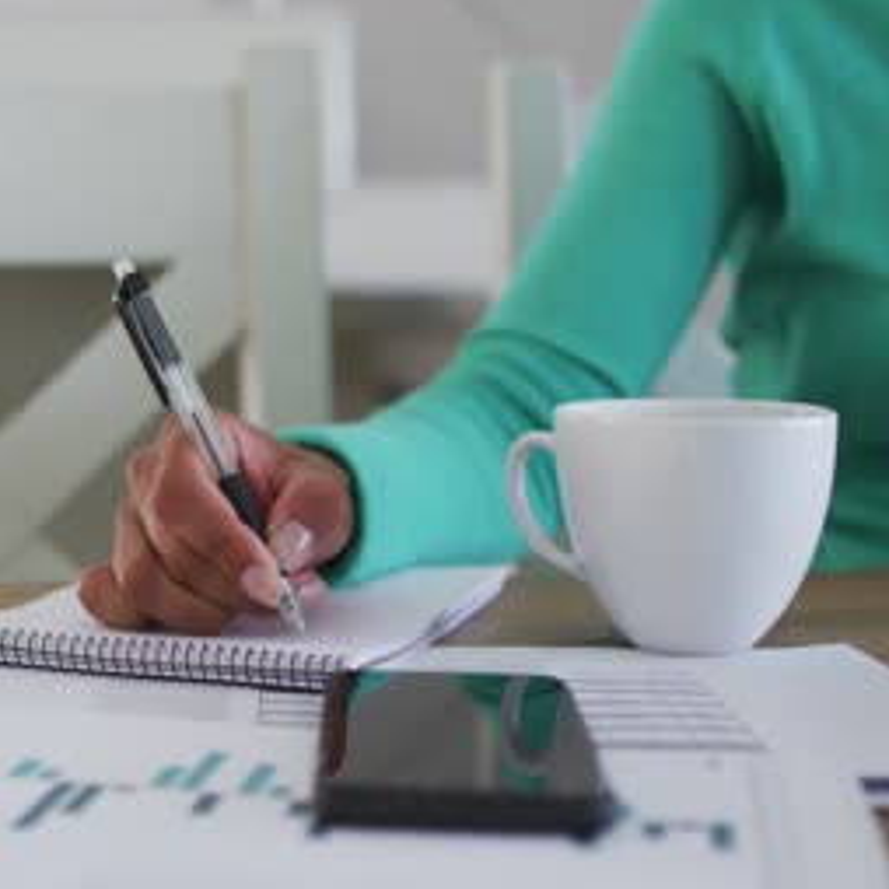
Input: Between the white ceramic mug seen at (684,512) and the black pen seen at (190,407), what's the distance? Answer in centimetres.
Output: Approximately 18.7 centimetres.
Input: Tell me the distance between the camera and the black smartphone. Answer in centimetres.
Output: Approximately 83.3 centimetres.
Input: Can you tell how far the white ceramic mug is from the camera? Answer in centimetres.
Output: Approximately 104.1 centimetres.
